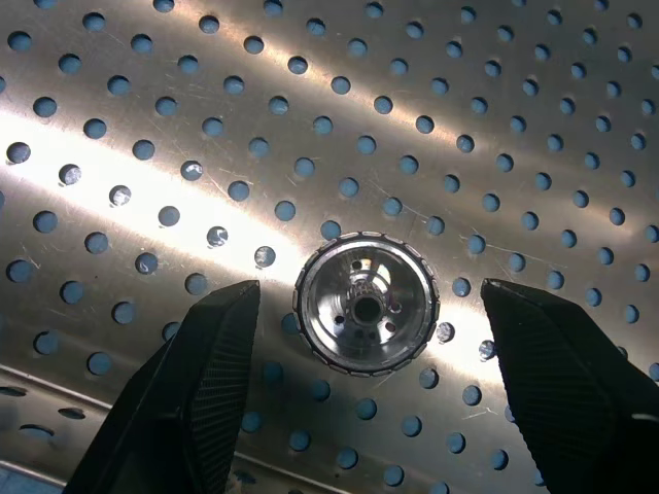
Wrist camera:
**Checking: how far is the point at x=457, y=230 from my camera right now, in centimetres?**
16.4 centimetres

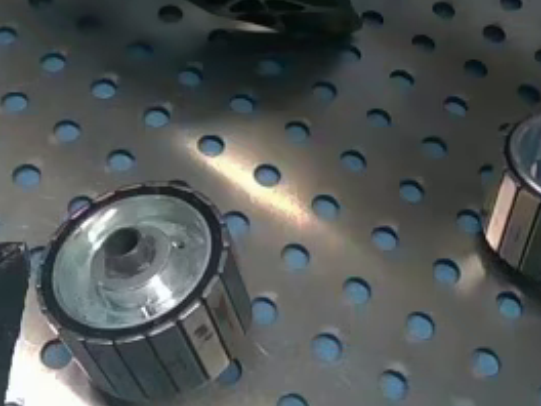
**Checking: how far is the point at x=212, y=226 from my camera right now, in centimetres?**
17.6 centimetres

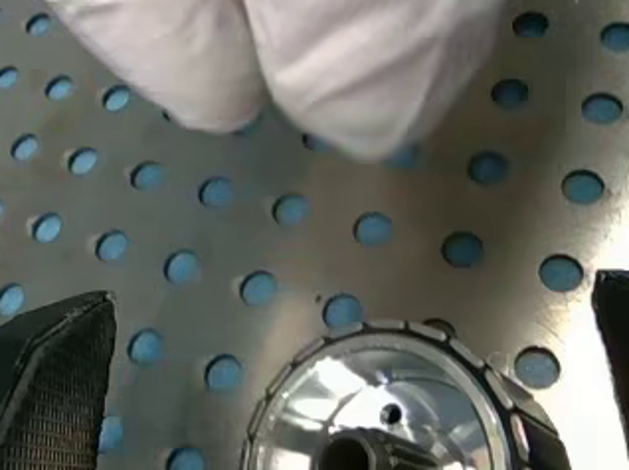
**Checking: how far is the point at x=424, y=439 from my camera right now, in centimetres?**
10.1 centimetres

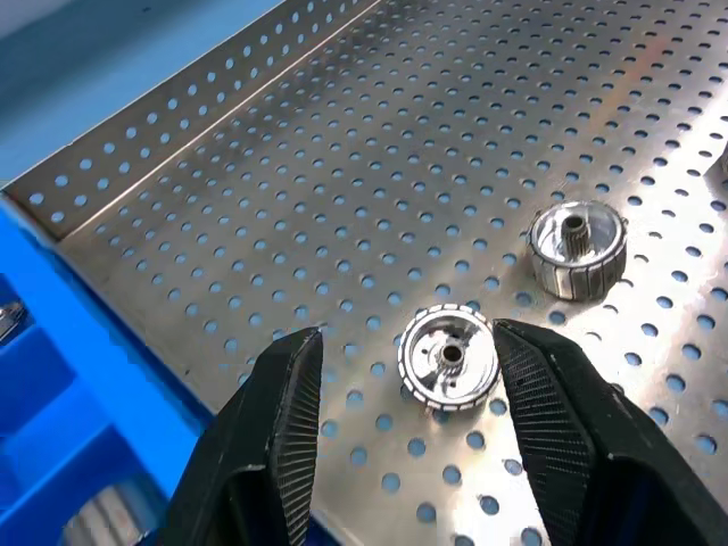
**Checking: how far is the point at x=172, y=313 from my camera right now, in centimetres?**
23.0 centimetres

